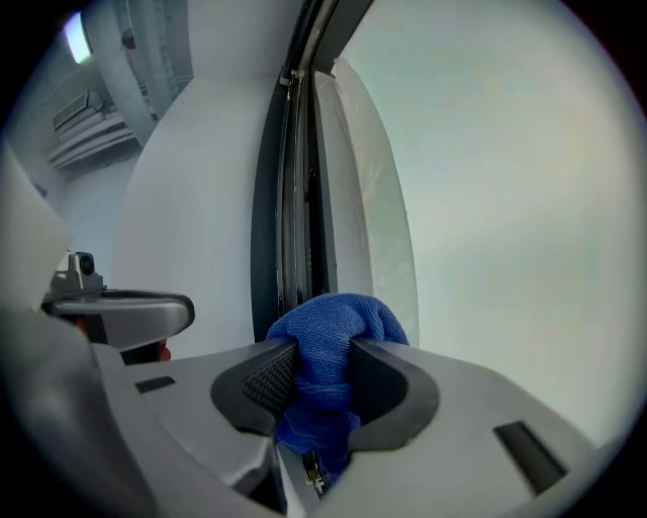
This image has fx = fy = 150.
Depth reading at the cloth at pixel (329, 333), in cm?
9.5 cm

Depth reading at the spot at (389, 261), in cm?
14.1 cm

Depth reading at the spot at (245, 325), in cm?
18.9 cm

